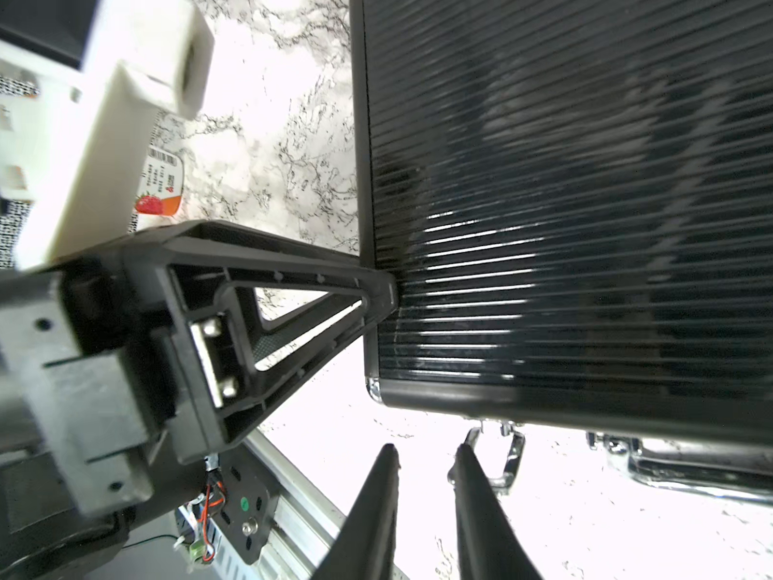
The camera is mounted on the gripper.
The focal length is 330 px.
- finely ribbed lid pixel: x=628, y=201
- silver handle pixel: x=753, y=477
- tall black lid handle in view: no
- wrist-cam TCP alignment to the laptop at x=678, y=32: not visible
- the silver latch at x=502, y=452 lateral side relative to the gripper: right
